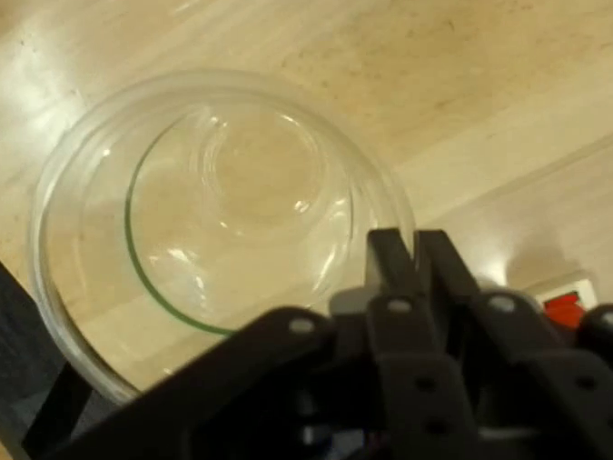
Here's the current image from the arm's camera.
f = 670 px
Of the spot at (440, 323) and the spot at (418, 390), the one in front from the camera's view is the spot at (418, 390).
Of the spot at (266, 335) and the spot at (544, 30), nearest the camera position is the spot at (266, 335).
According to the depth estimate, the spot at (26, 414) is 159 cm from the camera.
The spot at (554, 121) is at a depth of 38 cm.
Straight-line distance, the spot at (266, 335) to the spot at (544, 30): 30 cm.
